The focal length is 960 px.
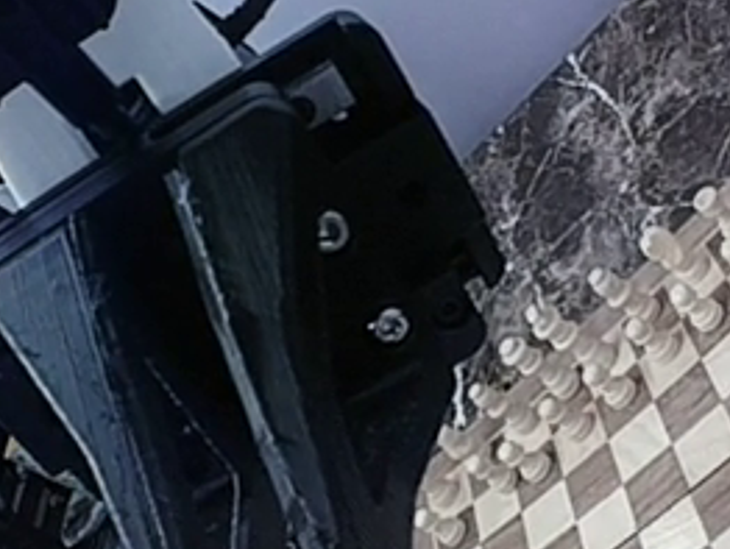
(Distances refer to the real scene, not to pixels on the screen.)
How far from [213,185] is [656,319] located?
14.51 inches

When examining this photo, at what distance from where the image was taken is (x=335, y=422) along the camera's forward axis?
122 millimetres

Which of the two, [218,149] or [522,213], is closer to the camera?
[218,149]

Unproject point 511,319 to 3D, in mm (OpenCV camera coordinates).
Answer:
(96, 29, 623)

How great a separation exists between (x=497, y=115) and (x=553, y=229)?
21.3cm

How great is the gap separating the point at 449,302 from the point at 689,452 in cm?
26.9

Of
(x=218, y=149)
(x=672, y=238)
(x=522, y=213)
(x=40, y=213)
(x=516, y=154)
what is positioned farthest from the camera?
(x=516, y=154)

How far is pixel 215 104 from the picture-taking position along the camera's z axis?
167mm

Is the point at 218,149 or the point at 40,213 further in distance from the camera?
the point at 40,213

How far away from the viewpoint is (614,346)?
0.48 meters

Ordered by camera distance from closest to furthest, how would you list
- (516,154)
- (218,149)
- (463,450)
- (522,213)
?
1. (218,149)
2. (463,450)
3. (522,213)
4. (516,154)

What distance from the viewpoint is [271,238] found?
0.437 feet

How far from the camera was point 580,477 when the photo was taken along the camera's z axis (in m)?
0.45

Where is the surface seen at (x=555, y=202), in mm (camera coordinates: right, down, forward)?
(131, -49, 643)

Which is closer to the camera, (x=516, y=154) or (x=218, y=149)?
(x=218, y=149)

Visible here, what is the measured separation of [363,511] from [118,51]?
0.09m

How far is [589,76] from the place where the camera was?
2.258 feet

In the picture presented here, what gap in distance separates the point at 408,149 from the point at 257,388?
7.3 cm

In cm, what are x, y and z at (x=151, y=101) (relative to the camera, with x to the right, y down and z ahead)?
(-3.9, -3.1, 17.0)

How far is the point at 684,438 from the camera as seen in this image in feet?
1.34

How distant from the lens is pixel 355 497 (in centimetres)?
11.4

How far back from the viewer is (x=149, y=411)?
0.420 feet

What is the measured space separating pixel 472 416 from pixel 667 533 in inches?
8.70
